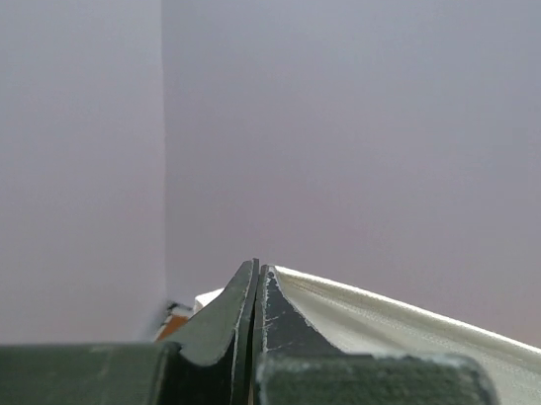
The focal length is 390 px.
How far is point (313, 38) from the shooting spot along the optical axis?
1.875 feet

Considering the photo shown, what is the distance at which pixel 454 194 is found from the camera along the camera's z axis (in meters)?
0.611

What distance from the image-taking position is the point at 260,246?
0.755 metres

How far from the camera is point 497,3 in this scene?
1.617 feet

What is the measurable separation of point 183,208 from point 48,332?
31.7 cm

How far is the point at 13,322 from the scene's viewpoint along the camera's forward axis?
0.469 meters

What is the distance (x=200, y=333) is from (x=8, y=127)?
0.431 meters

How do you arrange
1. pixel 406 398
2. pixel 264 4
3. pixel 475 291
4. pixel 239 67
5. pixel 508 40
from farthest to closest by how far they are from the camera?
pixel 475 291, pixel 239 67, pixel 264 4, pixel 508 40, pixel 406 398

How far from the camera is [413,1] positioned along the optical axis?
1.700 ft

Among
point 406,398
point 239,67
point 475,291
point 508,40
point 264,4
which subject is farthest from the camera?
point 475,291

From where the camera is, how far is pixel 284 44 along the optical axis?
58.7 centimetres

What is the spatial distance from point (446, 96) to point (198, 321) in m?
0.570

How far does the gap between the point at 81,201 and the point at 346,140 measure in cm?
40.8

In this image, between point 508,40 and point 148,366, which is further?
point 508,40

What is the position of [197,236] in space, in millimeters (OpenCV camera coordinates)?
(-148, 69, 787)

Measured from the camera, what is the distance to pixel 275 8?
0.570 metres

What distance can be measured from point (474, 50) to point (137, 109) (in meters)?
0.511

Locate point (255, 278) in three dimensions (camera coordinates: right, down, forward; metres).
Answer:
(-0.005, 0.025, 0.125)

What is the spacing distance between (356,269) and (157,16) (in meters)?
0.555

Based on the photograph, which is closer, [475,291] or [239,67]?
[239,67]

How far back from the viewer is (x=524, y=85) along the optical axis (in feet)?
1.713

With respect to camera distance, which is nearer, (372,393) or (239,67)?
(372,393)

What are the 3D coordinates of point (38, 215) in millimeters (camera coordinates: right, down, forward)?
(-283, 16, 474)
